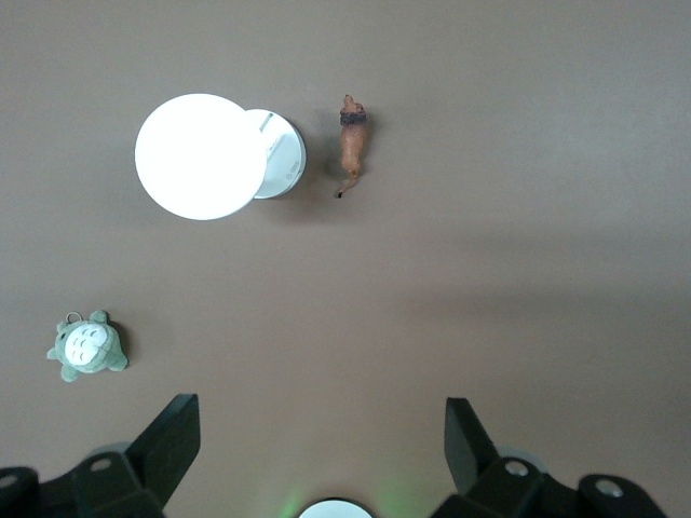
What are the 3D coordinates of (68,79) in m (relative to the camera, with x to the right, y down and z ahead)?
(-0.398, -0.262, 0.589)

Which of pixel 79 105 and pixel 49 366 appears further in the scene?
pixel 49 366

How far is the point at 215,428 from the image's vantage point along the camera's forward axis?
2.240 feet

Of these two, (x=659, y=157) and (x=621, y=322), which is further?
(x=621, y=322)

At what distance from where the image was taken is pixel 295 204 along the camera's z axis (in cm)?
60.6

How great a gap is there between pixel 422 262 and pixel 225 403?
38.6 centimetres

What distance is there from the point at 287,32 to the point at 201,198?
31.7 centimetres

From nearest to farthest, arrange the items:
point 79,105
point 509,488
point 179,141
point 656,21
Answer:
point 509,488 → point 179,141 → point 656,21 → point 79,105

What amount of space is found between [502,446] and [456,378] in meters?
0.14

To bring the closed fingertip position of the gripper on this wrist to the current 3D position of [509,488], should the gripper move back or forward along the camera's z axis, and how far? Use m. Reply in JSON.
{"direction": "back", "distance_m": 0.067}

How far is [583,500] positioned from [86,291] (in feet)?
2.37

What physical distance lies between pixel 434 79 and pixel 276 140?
0.23 metres

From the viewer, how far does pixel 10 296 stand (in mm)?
658

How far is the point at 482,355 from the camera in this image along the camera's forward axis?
0.63m

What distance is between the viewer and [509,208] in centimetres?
59.0

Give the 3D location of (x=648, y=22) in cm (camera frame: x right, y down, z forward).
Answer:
(38.6, -31.1, 53.6)

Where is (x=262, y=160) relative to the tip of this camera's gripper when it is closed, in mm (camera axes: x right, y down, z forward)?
(-70, -159, 227)

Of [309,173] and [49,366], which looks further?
[49,366]

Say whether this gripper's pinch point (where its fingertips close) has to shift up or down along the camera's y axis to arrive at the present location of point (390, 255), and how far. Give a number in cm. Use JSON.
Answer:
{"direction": "up", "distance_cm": 7.5}

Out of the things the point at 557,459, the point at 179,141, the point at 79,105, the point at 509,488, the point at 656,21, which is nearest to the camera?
the point at 509,488

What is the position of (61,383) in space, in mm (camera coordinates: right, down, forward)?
(-474, 198, 683)

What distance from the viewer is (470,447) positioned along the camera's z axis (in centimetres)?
11.7

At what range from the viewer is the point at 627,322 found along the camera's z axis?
61.2cm

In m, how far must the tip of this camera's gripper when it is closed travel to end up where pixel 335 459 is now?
0.58

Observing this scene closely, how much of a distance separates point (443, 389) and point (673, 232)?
1.300ft

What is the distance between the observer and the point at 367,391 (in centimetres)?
65.5

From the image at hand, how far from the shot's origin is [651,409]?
636 mm
